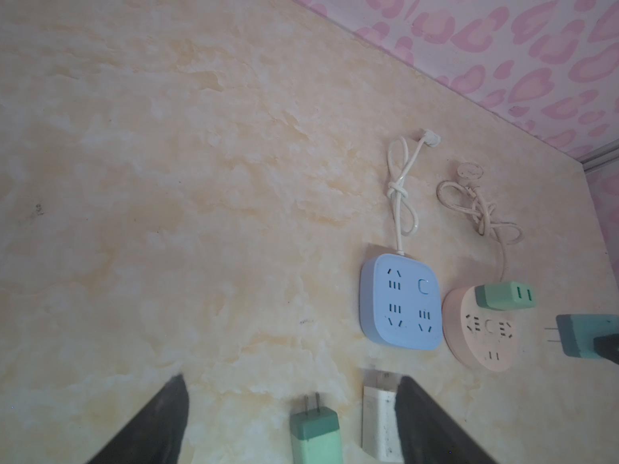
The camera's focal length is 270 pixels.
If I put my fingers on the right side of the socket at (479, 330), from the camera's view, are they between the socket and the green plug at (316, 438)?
No
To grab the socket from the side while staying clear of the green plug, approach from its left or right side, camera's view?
Right
